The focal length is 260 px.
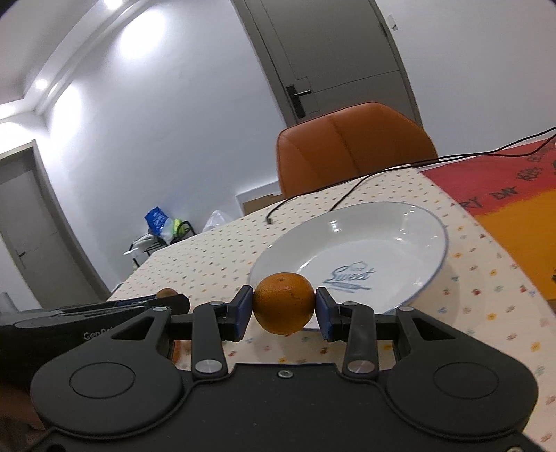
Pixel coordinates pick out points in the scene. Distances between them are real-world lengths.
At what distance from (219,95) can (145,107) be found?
0.644 meters

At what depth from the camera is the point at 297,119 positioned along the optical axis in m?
1.594

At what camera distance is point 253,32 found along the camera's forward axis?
4.439 feet

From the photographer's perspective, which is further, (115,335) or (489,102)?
(489,102)

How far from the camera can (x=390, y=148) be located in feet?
2.245

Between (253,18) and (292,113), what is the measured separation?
76.2cm

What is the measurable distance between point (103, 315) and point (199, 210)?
1.957 metres

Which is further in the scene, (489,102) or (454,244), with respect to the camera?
(489,102)

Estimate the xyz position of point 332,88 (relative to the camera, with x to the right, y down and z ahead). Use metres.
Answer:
(0.298, -0.916, 1.477)

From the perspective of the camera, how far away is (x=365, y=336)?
0.072 meters

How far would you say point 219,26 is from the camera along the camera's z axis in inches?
52.98

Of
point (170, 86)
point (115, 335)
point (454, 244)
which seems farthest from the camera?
point (170, 86)

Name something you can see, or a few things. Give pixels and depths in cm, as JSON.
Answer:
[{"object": "orange", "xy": [283, 302], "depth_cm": 12.2}, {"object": "white plate", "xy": [399, 222], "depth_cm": 28.1}]

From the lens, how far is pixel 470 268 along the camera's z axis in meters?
0.200

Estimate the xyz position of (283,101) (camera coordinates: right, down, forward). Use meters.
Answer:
(-0.020, -0.846, 1.553)

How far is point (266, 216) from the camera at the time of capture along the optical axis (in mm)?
558

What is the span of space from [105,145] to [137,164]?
427 millimetres

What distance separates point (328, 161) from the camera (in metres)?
0.682
